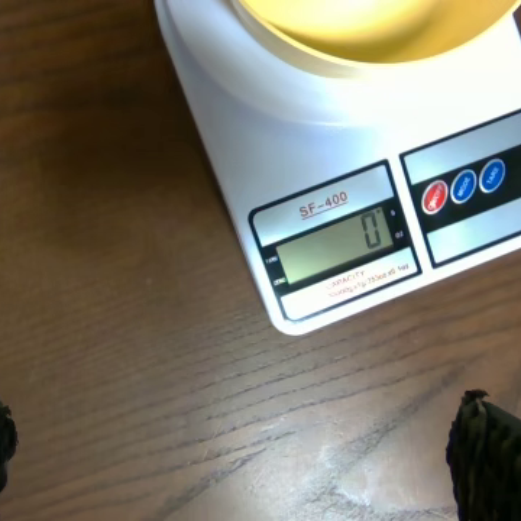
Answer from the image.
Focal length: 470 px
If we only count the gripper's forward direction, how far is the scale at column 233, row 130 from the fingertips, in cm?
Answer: Roughly 13.7 cm.
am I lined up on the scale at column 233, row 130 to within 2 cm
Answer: Nope
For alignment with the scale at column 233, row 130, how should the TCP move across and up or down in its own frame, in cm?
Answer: 0.1 cm to the left, then 3.3 cm up.
